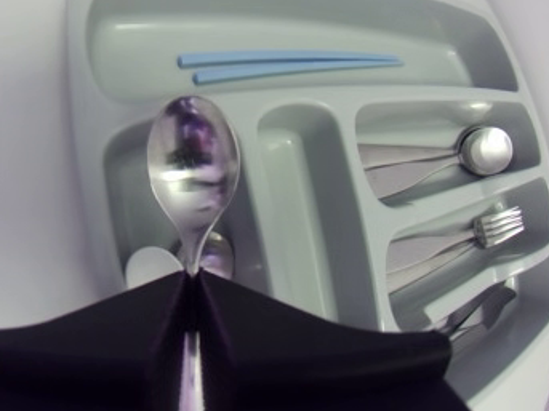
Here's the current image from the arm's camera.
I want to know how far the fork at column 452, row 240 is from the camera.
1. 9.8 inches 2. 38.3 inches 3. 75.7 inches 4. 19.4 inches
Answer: 1. 9.8 inches
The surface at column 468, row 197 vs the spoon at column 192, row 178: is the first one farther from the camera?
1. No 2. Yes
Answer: 2. Yes
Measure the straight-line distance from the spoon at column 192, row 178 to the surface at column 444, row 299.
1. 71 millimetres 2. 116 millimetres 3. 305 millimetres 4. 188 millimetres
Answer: 4. 188 millimetres
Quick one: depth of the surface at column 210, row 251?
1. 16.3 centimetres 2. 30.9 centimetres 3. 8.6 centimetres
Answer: 1. 16.3 centimetres
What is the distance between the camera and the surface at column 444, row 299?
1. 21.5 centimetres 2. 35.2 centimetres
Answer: 1. 21.5 centimetres
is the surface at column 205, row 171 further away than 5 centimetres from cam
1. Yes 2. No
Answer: 1. Yes
